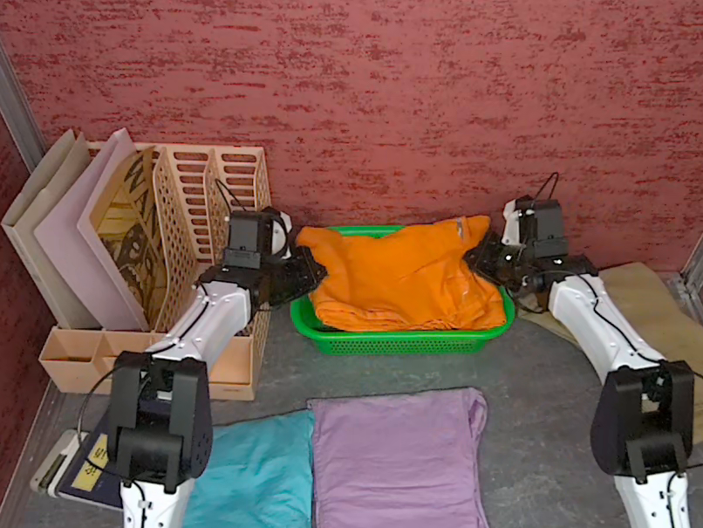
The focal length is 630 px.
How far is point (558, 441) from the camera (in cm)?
101.0
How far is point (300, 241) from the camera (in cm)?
111.0
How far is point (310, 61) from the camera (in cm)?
93.4
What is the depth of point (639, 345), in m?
0.723
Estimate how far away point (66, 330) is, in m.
1.022
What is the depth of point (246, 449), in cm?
95.8
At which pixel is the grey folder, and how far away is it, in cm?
(20, 225), 86.5 cm
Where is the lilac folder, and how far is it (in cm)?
(103, 299), 97.5 cm
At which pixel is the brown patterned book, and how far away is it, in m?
(125, 223), 0.998 m
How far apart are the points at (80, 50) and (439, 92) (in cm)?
53.3
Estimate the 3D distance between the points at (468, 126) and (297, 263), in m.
0.354
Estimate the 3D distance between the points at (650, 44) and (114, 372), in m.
0.856
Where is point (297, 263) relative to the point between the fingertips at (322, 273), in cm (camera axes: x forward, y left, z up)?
-10.1, 3.0, 0.7
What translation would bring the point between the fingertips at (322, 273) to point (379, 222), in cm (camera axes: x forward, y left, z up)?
11.0, -10.0, 10.6
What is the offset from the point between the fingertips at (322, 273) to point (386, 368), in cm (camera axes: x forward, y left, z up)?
2.3, -11.0, -16.2
